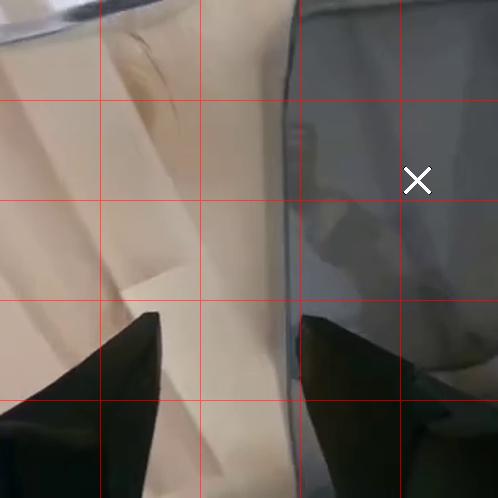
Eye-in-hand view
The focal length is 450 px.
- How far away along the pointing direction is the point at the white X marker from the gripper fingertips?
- 11 centimetres
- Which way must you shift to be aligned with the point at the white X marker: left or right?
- right
